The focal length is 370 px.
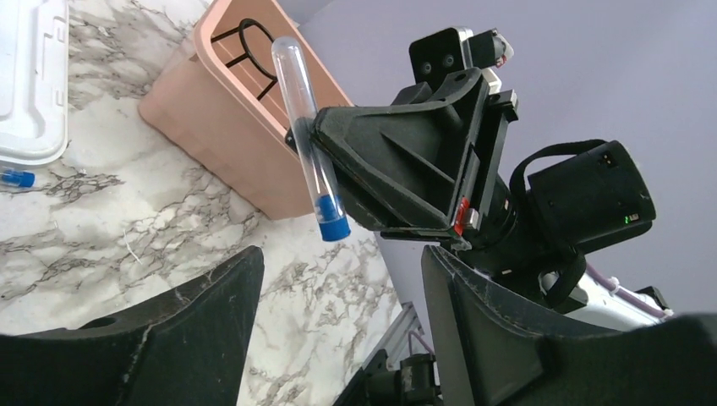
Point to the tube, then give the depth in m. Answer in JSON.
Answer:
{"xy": [303, 118], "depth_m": 0.148}

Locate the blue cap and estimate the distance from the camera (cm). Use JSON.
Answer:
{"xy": [335, 227], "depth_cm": 15.3}

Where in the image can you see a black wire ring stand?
[253,42]

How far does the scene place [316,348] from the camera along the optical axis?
56.2cm

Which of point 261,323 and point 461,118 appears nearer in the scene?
point 461,118

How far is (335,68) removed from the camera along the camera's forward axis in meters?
0.90

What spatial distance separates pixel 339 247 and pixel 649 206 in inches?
21.75

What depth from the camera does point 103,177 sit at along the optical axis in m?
0.36

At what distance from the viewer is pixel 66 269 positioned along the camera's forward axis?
0.31 meters

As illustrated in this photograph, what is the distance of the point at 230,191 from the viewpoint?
0.51m

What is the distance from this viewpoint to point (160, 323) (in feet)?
0.24

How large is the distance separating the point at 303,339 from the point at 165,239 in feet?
0.82

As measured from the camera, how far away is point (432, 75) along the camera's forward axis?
26.2cm

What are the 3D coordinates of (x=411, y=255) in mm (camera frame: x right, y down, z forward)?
(120, 116, 891)

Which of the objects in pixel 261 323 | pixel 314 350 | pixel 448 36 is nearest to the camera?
pixel 448 36

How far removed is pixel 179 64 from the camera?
14.44 inches

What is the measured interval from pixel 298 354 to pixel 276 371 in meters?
0.05

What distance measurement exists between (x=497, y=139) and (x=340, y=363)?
50.5 centimetres

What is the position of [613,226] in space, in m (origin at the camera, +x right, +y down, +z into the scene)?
(0.158, 0.012, 0.228)

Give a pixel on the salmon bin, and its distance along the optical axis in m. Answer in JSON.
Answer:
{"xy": [202, 118], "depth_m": 0.403}

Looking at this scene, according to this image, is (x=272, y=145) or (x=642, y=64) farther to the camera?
(x=642, y=64)
